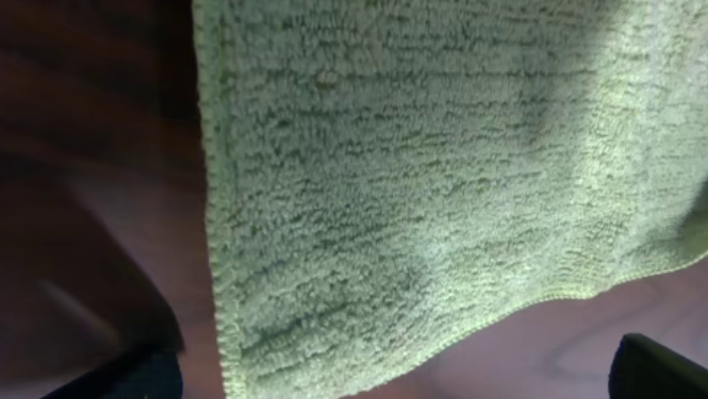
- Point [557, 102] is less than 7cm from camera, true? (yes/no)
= no
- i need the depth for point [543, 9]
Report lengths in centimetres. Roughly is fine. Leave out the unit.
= 10
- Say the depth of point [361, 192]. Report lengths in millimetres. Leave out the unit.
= 103
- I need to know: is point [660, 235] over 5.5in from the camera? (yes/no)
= yes
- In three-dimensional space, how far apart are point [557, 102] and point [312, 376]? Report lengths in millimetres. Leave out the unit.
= 93
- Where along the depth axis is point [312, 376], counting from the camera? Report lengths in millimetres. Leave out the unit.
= 106
